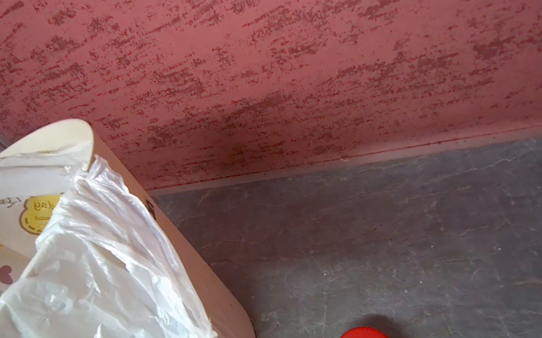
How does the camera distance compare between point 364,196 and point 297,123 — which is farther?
point 297,123

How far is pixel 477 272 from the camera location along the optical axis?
344 mm

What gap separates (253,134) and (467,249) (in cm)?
34.6

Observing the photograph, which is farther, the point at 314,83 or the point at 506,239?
the point at 314,83

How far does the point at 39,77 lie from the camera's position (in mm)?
559

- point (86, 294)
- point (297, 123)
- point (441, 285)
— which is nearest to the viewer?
point (86, 294)

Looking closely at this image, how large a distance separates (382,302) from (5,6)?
2.126ft

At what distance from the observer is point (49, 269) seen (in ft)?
0.494

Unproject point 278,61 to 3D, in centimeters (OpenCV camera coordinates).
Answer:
(0.8, -13.5, 45.2)

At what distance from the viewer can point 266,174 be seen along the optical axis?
1.943ft

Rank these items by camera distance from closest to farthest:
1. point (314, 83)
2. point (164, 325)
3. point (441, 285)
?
point (164, 325)
point (441, 285)
point (314, 83)

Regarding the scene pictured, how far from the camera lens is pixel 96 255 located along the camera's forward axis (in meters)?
0.164

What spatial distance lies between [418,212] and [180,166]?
456 millimetres

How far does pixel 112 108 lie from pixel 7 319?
19.83 inches

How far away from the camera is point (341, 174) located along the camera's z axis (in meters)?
0.512

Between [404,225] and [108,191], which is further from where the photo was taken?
[404,225]

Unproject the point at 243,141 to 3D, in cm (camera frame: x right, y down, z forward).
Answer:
(-5.0, -4.4, 57.4)

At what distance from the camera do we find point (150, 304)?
6.99 inches

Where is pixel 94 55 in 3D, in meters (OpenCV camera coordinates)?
(-0.278, -0.165, 0.503)

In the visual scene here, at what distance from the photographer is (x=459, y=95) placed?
44.0cm

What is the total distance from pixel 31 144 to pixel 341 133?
40.9 centimetres

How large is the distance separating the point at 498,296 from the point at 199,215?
1.483 feet

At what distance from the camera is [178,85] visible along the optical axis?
51.3cm
